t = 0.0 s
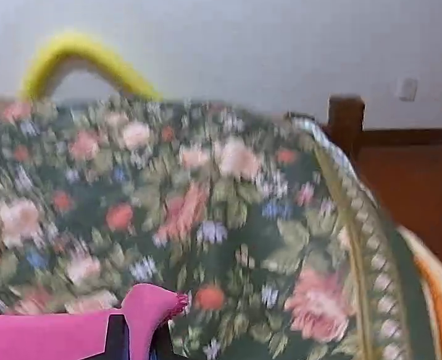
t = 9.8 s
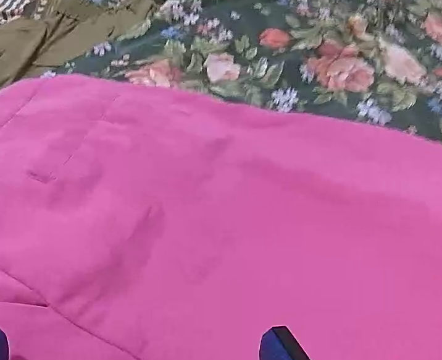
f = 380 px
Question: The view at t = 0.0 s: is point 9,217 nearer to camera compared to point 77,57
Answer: yes

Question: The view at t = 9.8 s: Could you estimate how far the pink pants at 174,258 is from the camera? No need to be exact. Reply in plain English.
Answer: Somewhere near 17 cm.

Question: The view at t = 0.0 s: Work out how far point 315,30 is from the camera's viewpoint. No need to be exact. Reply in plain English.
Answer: About 127 cm from the camera.

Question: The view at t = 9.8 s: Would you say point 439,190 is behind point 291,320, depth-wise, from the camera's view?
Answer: yes

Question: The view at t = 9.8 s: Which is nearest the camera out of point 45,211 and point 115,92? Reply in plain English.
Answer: The closer one is point 45,211.

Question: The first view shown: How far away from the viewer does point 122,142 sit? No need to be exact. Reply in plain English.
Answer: About 49 cm from the camera.

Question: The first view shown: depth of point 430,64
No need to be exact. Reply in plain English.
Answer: Around 138 cm.

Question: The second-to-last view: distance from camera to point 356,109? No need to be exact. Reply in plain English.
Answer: Maybe 73 cm.

